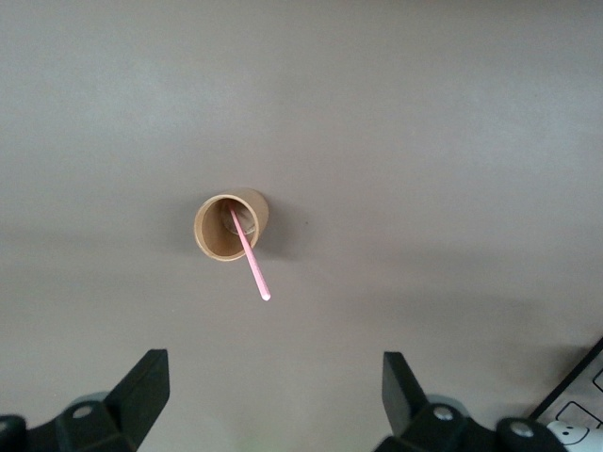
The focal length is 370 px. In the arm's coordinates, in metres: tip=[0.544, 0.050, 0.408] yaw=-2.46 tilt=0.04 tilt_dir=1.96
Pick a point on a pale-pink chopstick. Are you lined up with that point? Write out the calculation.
Pale-pink chopstick: at (265, 292)
Going straight down, the gripper lands at: (297, 224)
Gap right in the picture ≈ -0.032 m
Gap up in the picture ≈ -0.044 m
Picture right, in the arm's axes = (cos(yaw), sin(yaw)) = (cos(-2.46), sin(-2.46)) = (-0.777, -0.630)
Picture up, in the arm's axes = (-sin(yaw), cos(yaw)) = (0.630, -0.777)
Move = gap right × picture right + gap up × picture up = -0.032 × (-0.777, -0.630) + (-0.044) × (0.630, -0.777) = (-0.003, 0.054) m
Target = tip + move = (0.544, 0.050) + (-0.003, 0.054) = (0.541, 0.104) m
Length of the move = √((-0.003)² + 0.054²) = 0.054 m
Lined up (within 0.02 m)? 0.054 ≥ 0.02, so no
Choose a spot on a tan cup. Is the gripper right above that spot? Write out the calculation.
Tan cup: at (217, 237)
Going straight down, the gripper lands at: (297, 224)
Gap right in the picture ≈ -0.106 m
Gap up in the picture ≈ -0.004 m
Picture right, in the arm's axes = (cos(yaw), sin(yaw)) = (cos(-2.46), sin(-2.46)) = (-0.777, -0.630)
Picture up, in the arm's axes = (-sin(yaw), cos(yaw)) = (0.630, -0.777)
Move = gap right × picture right + gap up × picture up = -0.106 × (-0.777, -0.630) + (-0.004) × (0.630, -0.777) = (0.080, 0.070) m
Target = tip + move = (0.544, 0.050) + (0.080, 0.070) = (0.624, 0.120) m
Length of the move = √(0.080² + 0.070²) = 0.106 m
Lined up (within 0.02 m)? 0.106 ≥ 0.02, so no
